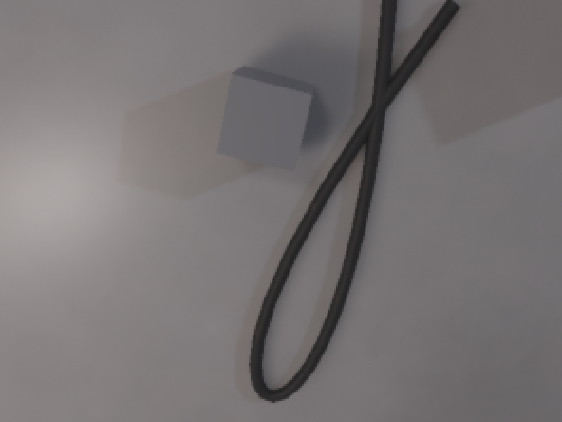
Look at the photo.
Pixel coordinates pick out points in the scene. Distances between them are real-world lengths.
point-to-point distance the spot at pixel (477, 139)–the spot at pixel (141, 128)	13.7 cm
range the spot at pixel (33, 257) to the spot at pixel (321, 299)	12.8 cm
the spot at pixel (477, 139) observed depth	23.8 cm
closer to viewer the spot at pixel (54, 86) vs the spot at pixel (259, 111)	The spot at pixel (259, 111)
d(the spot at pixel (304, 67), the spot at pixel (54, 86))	9.9 cm
